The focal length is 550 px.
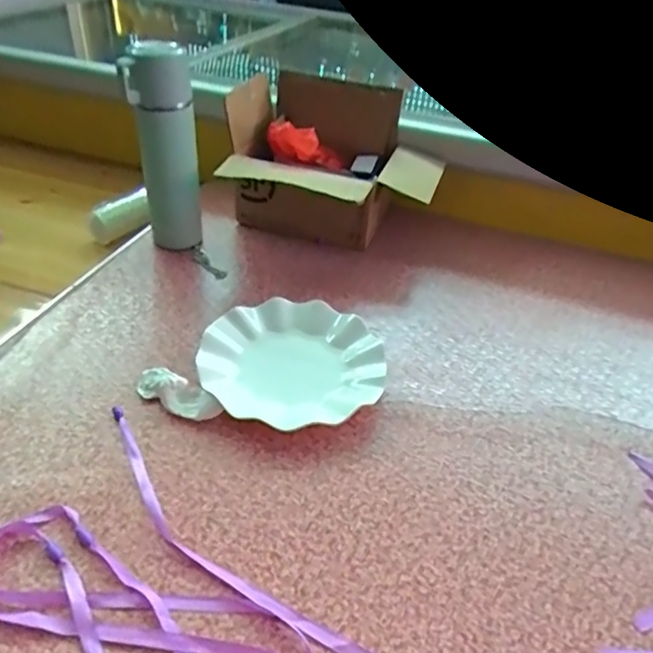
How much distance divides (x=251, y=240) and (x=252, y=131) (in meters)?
0.15

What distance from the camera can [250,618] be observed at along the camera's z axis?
0.38 metres

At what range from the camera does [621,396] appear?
57.5 cm

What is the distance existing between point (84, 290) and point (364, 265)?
348mm

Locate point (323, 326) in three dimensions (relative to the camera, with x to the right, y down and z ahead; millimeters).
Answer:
(-3, 0, 601)

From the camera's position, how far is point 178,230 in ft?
2.27

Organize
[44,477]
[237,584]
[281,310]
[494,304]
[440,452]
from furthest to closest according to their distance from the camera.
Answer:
[494,304] > [281,310] > [440,452] > [44,477] > [237,584]

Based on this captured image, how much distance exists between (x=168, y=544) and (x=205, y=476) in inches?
2.48

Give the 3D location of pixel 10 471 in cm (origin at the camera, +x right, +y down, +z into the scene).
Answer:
(-25.6, 11.7, 44.6)

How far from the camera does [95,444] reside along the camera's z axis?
1.562 ft

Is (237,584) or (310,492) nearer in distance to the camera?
(237,584)

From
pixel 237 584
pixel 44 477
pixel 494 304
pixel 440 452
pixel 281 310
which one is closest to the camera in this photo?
pixel 237 584

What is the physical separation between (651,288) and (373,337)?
0.43m

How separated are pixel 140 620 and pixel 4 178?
846 millimetres

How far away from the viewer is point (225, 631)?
0.37 m

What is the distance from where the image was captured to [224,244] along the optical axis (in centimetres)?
74.4

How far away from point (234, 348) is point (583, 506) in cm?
35.1

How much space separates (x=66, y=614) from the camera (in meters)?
0.36

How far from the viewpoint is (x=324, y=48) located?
1.83 metres

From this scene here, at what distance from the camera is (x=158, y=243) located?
2.304 feet

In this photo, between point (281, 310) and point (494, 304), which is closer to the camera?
point (281, 310)

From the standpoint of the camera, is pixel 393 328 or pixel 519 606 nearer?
pixel 519 606

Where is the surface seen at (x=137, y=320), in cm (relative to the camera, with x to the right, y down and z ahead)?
(-21.1, -0.7, 61.4)
